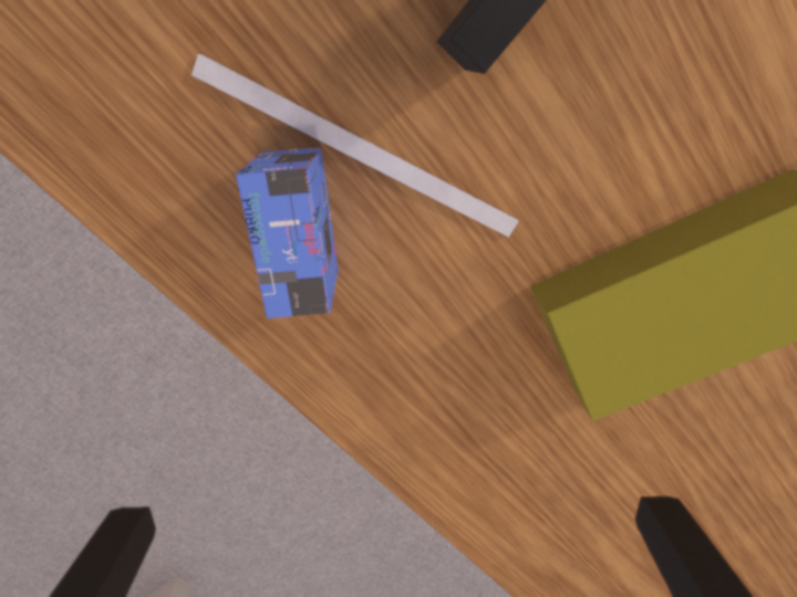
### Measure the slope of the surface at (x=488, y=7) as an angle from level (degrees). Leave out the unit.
0

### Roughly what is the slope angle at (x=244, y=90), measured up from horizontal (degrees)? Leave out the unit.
0

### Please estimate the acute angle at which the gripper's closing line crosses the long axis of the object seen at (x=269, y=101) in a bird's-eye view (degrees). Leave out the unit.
28

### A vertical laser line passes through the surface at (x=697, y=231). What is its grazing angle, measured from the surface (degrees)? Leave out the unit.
0

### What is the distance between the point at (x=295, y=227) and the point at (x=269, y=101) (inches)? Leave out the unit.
4

